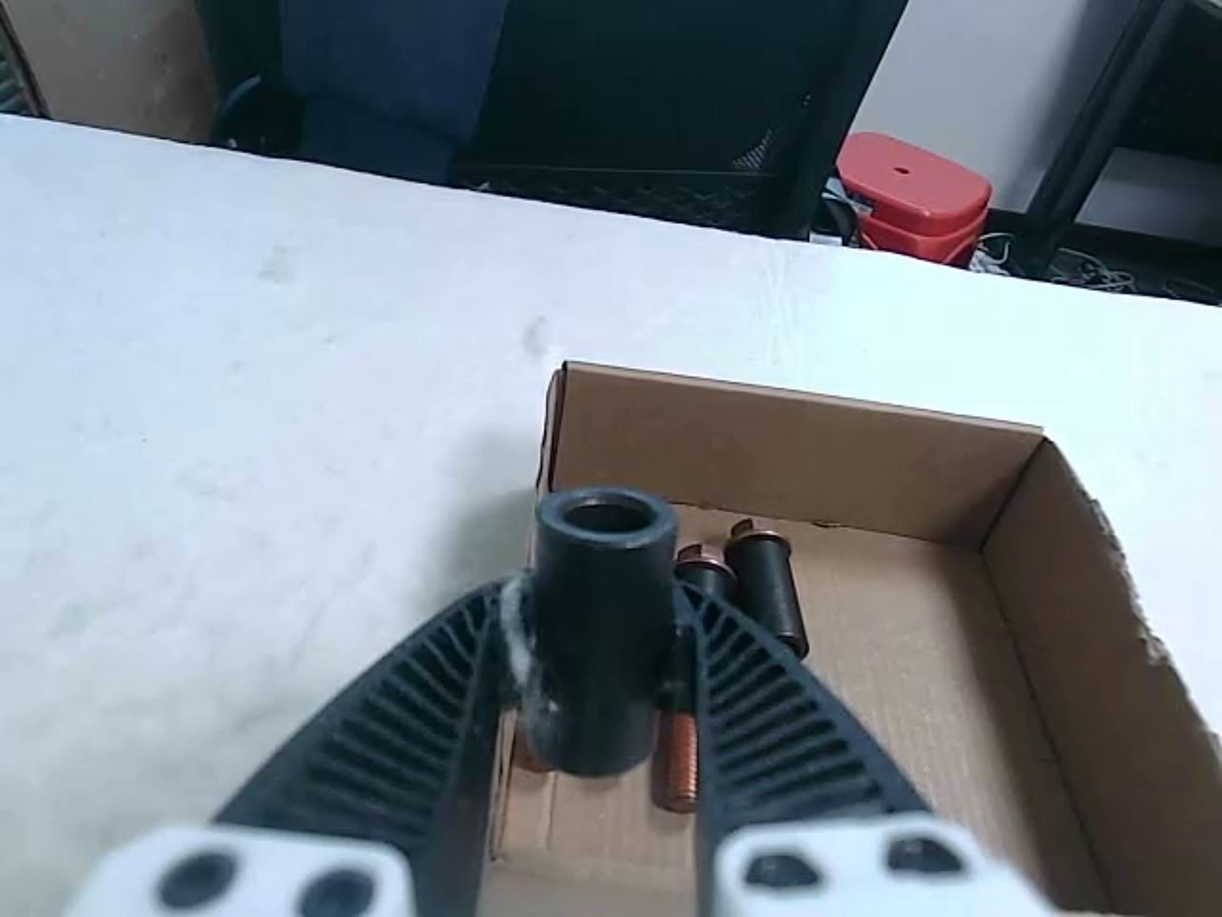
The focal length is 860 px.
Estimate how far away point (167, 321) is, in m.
0.327
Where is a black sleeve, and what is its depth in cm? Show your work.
Location: (606, 554)
Endpoints: (589, 488), (589, 776)
Span in the image = 776 - 488 = 288 px
Actual span ≈ 4.1 cm
Depth = focal length · actual span / span in the image = 860 · 4.1 / 288 = 12.2 cm
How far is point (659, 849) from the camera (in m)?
0.206
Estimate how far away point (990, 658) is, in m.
0.268
